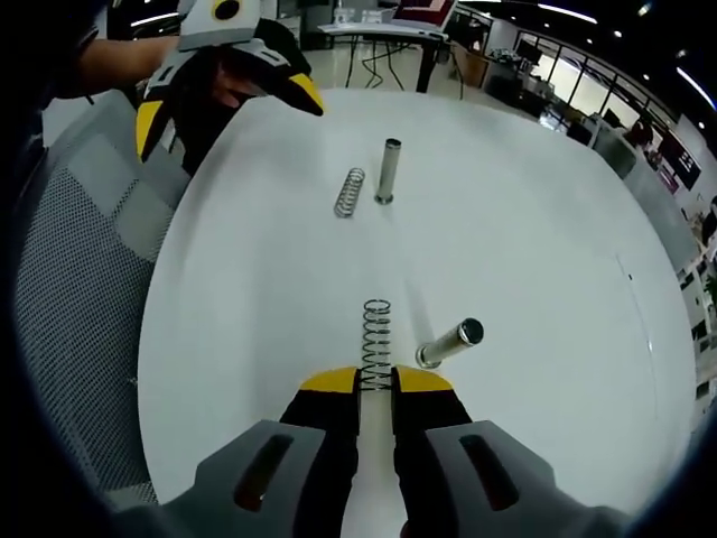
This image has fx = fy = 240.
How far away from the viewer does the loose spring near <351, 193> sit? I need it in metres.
0.201 metres
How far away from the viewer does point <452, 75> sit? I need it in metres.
3.255 metres
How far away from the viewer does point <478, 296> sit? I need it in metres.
0.163 metres
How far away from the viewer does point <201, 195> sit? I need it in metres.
0.200 metres
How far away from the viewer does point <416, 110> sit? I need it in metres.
0.350 metres
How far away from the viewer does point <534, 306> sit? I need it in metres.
0.161 metres
